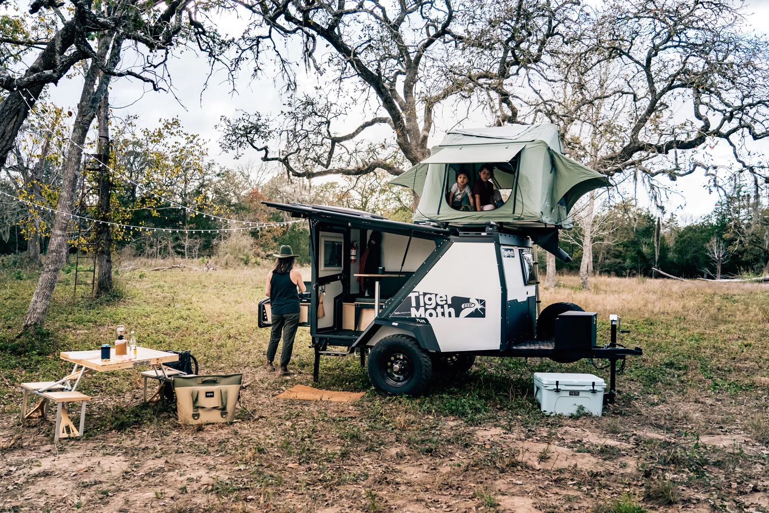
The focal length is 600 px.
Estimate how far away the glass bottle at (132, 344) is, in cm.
735.5
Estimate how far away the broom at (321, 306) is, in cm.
910.2
